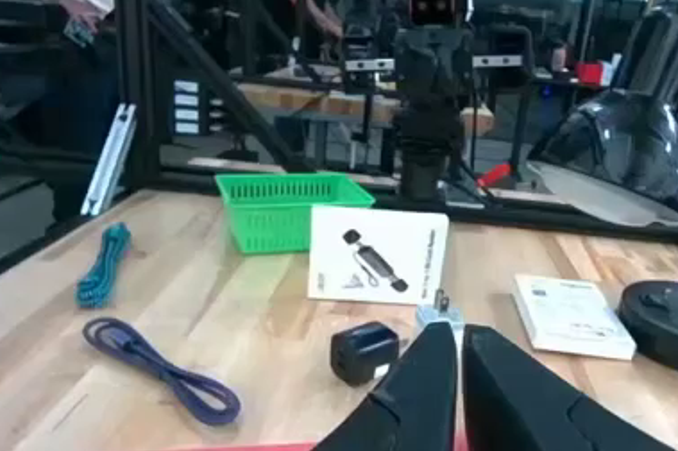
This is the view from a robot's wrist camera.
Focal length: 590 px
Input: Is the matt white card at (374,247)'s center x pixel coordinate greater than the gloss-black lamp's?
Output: no
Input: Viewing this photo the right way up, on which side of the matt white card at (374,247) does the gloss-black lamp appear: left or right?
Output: right
